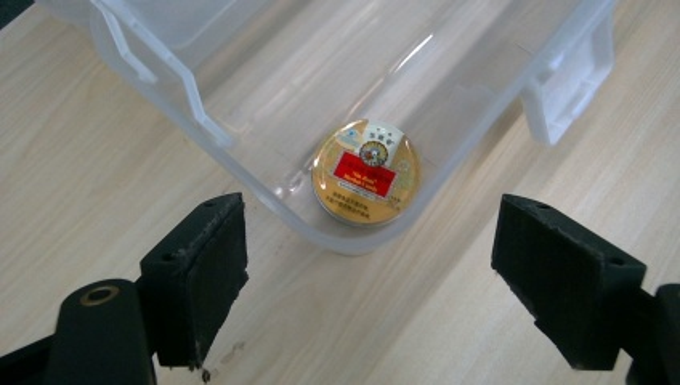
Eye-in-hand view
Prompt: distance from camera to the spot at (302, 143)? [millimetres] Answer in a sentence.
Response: The distance between the lens and the spot at (302, 143) is 257 millimetres.

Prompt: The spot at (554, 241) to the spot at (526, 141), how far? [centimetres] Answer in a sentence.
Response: Taking depth into account, the spot at (554, 241) and the spot at (526, 141) are 19.9 centimetres apart.

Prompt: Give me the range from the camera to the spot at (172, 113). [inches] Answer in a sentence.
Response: The camera sees the spot at (172, 113) at a depth of 10.6 inches.

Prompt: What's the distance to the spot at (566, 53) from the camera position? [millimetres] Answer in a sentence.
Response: The camera sees the spot at (566, 53) at a depth of 171 millimetres.

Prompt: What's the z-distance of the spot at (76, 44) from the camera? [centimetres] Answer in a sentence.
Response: The spot at (76, 44) lies at roughly 28.9 centimetres from the camera.

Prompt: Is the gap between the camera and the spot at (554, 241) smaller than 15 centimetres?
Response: yes

